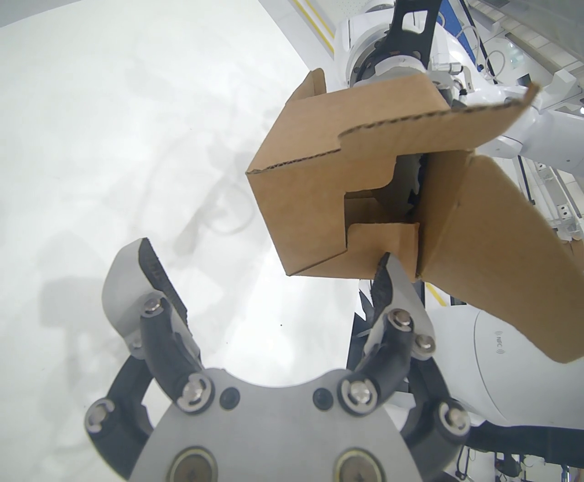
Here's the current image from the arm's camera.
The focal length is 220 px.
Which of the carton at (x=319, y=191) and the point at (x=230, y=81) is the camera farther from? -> The point at (x=230, y=81).
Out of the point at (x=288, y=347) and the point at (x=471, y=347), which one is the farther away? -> The point at (x=471, y=347).
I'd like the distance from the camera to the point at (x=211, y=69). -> 315 millimetres.
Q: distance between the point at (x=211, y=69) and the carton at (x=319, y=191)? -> 353 millimetres.
